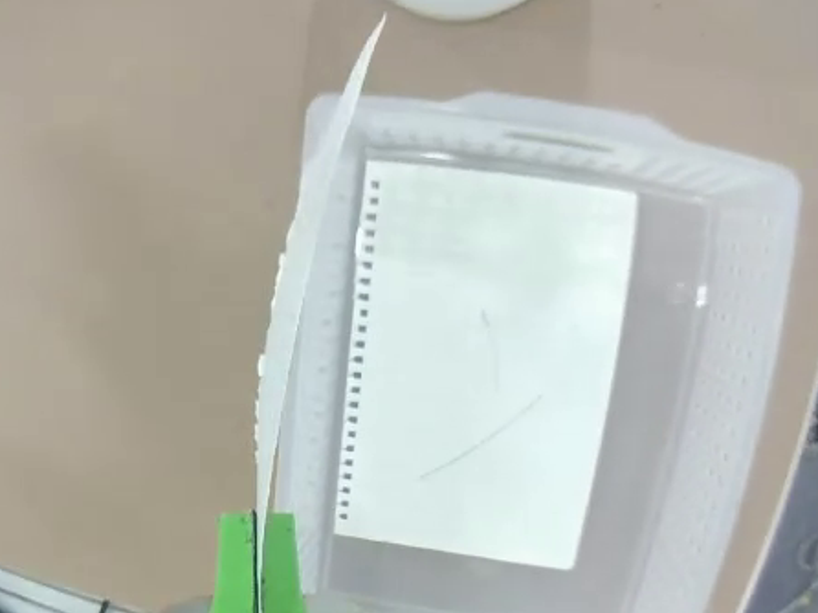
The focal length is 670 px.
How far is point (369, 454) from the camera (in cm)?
36.4
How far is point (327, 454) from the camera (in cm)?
36.8
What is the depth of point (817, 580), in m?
1.132
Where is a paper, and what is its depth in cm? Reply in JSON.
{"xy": [490, 274], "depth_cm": 32.7}
